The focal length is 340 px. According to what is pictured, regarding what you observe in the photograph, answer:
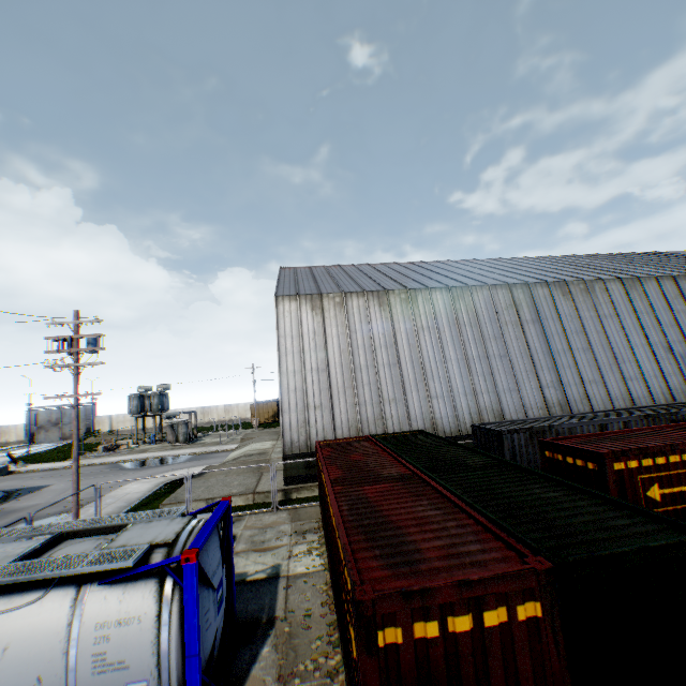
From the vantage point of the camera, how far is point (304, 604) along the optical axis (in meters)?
8.87

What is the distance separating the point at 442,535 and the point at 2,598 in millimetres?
7175

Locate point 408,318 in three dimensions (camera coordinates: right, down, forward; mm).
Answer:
(4237, -1550, 22047)

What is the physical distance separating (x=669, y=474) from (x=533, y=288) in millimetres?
16267

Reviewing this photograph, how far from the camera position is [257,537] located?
1314 cm

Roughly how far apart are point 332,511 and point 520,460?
10.4 m

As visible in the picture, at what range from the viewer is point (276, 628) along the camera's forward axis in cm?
805

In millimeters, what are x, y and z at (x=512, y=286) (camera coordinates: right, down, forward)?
(11740, -3889, 23703)

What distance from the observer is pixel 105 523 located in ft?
24.5

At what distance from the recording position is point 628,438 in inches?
452

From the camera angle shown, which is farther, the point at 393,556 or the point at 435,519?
the point at 435,519

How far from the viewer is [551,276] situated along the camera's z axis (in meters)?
26.2

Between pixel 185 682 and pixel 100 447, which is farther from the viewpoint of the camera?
pixel 100 447

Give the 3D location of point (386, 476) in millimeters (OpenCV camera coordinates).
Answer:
(1207, 3711, 9539)

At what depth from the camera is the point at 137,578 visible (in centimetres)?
577

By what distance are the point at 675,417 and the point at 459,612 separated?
1801 cm

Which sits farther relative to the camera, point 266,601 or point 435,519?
point 266,601

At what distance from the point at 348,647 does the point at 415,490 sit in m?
3.24

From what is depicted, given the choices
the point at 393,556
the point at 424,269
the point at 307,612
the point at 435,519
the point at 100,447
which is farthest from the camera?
the point at 100,447

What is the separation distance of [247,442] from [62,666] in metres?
32.7

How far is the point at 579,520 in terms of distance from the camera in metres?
5.84

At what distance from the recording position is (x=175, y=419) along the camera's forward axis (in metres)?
42.0

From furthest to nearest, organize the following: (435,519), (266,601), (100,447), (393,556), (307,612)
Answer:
1. (100,447)
2. (266,601)
3. (307,612)
4. (435,519)
5. (393,556)
